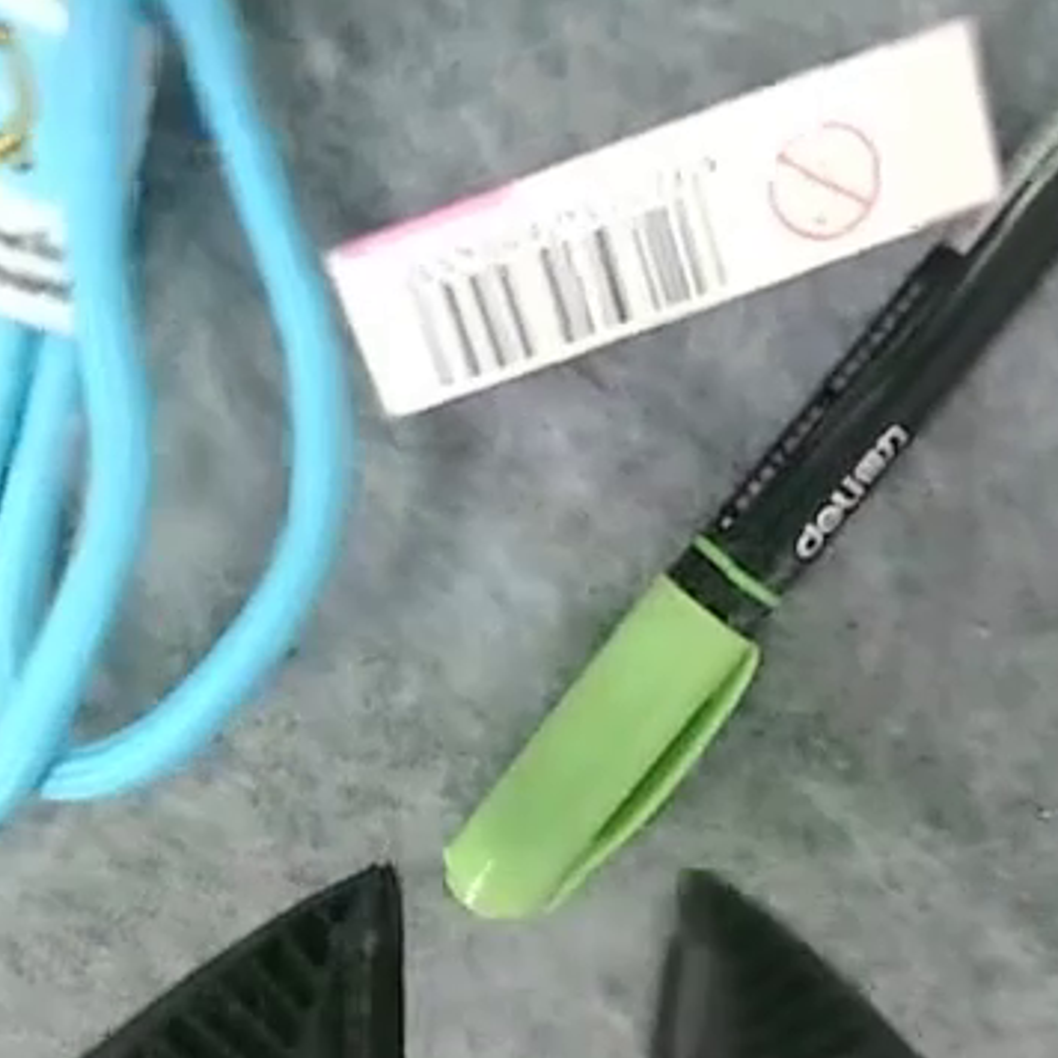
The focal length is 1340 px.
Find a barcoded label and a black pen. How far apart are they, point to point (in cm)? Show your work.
Barcoded label: pixel (670, 215), depth ~ 12.2 cm
Black pen: pixel (878, 423), depth ~ 13.6 cm
Offset across the image ~ 2.8 cm
Depth offset = 13.6 - 12.2 = 1.4 cm
Distance = sqrt(offset across the image**2 + depth offset**2) = sqrt(2.8**2 + 1.4**2) = 3.1 cm
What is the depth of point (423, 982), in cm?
15.7
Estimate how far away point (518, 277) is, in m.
0.124
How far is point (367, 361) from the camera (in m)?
0.137
